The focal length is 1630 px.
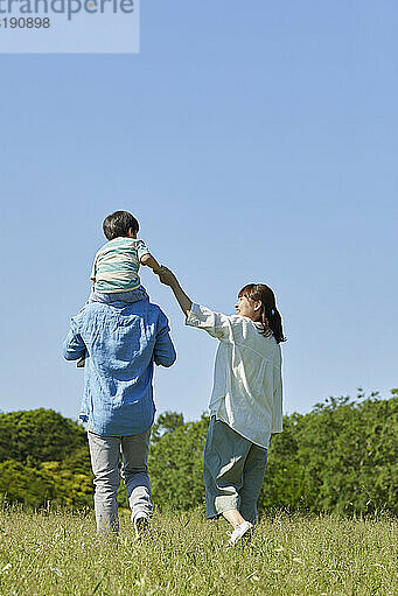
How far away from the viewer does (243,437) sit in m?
11.5

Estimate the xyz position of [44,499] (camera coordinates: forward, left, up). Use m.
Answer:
(21.50, 2.03, -2.66)

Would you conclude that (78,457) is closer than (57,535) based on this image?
No

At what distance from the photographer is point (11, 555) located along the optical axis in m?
8.64

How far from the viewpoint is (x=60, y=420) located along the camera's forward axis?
26741 mm

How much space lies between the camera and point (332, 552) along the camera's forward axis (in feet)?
32.5

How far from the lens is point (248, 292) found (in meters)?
11.9

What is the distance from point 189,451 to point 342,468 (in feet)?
6.40

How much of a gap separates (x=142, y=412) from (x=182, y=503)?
9.46 meters

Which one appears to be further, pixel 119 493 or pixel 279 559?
pixel 119 493

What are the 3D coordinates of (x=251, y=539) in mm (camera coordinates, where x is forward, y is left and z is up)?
(10210, -329, -1512)

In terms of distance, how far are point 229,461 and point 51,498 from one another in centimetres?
1128

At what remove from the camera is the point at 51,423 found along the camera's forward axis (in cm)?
2643

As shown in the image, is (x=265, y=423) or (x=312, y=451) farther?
(x=312, y=451)

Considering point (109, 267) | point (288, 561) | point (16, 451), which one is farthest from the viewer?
point (16, 451)

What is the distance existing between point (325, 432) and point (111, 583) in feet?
45.0

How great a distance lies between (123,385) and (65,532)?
4.15ft

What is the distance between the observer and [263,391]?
11.7 meters

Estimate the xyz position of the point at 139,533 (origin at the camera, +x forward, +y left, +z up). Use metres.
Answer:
(10.18, 0.37, -1.47)

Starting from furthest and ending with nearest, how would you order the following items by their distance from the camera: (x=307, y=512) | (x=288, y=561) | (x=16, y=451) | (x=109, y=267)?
(x=16, y=451) → (x=307, y=512) → (x=109, y=267) → (x=288, y=561)

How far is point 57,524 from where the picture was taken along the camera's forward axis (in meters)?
12.5

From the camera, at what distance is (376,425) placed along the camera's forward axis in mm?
20516

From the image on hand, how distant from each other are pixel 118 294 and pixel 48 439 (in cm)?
1513
